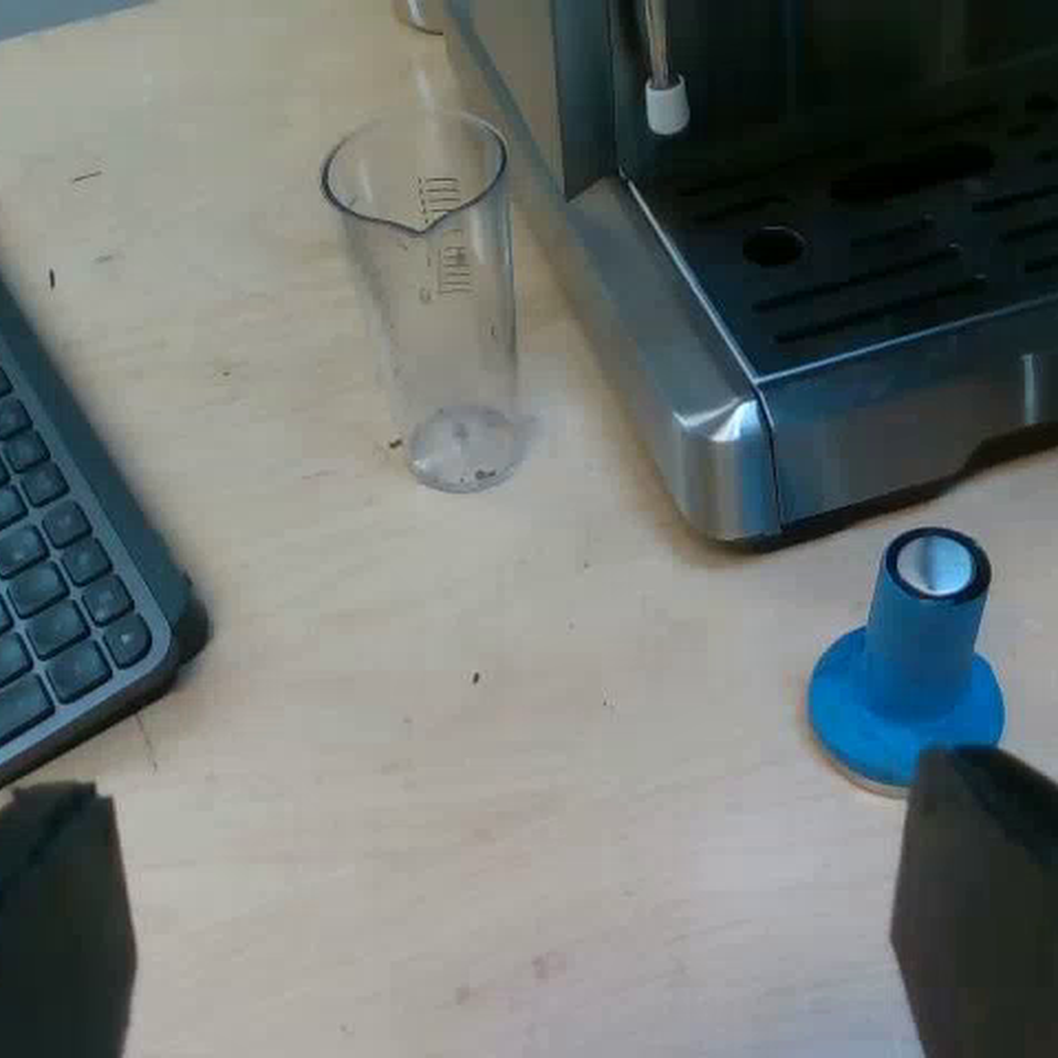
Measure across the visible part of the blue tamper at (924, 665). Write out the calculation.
Actual size: about 4.7 cm
Edges: (859, 626), (1004, 714)
Apparent size = sqrt((1004 - 859)^2 + (714 - 626)^2) = 170 px
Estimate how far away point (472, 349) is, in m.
0.402
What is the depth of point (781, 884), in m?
0.347
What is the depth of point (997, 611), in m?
0.392
